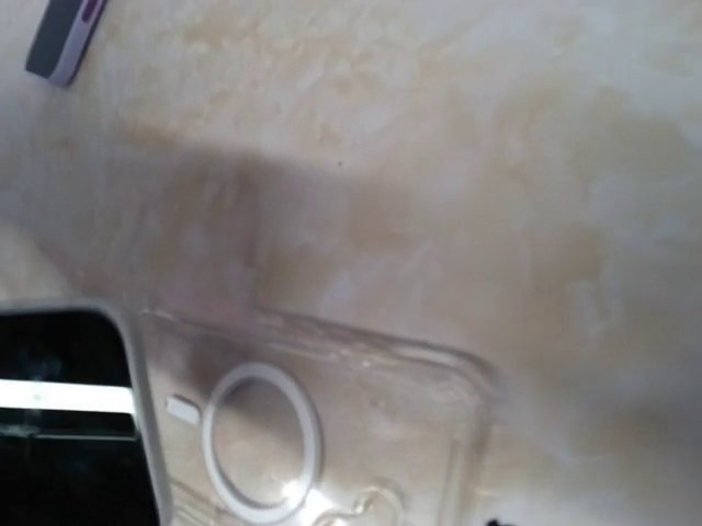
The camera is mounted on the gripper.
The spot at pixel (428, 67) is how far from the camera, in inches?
About 6.7 inches from the camera.

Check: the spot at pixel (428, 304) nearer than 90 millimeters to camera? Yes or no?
No.

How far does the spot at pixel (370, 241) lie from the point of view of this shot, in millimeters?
Estimated at 173 millimeters.

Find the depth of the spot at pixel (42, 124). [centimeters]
The depth is 34.2 centimeters.

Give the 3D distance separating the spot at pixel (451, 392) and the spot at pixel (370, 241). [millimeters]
Looks like 53 millimeters.

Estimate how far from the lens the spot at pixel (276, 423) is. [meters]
I'd estimate 0.184 meters.

